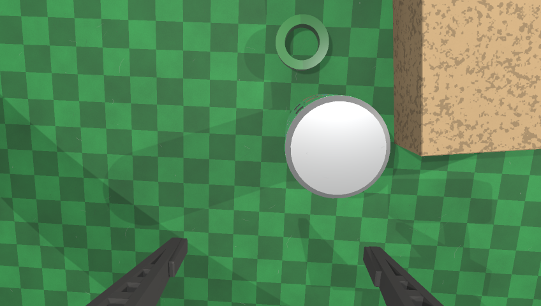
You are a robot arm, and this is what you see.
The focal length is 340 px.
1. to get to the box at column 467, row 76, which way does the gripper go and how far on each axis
Head 0.144 m right, 0.069 m up and 0.144 m forward.
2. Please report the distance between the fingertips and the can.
Something like 0.114 m.
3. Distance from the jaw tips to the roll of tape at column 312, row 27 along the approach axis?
That'd be 0.201 m.
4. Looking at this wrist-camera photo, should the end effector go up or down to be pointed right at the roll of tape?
Looks like up.
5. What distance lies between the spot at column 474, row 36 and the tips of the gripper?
Approximately 0.228 m.
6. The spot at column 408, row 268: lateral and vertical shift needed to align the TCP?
About 0.140 m right and 0.134 m down.
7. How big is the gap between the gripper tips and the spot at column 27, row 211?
Close to 0.358 m.
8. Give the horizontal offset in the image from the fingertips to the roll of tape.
Should be 0.030 m right.
